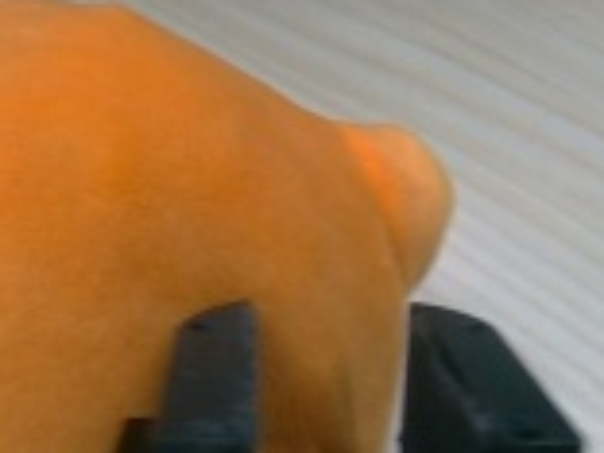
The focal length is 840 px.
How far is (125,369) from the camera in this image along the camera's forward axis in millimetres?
88

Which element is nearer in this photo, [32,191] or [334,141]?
[32,191]

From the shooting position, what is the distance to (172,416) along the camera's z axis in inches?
2.86

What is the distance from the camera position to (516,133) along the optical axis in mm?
239

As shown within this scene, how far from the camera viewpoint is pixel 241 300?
9.5cm

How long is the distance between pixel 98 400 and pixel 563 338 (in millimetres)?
143

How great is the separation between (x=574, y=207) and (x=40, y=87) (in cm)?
15.6

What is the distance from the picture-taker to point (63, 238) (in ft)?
0.29

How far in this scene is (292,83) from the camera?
0.803 feet

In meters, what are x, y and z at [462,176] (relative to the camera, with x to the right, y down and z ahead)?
(0.042, -0.013, 0.229)

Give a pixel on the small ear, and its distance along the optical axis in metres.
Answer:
(400, 183), 0.137 metres

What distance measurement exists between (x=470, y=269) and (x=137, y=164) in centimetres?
13.4

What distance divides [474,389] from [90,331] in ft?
0.13

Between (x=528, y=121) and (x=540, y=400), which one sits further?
(x=528, y=121)

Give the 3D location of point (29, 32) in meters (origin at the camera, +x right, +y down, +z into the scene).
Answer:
(-0.034, -0.024, 0.105)

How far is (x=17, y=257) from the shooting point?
0.10 metres

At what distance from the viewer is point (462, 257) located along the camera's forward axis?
21.4 centimetres

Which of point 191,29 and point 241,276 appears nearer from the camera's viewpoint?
point 241,276
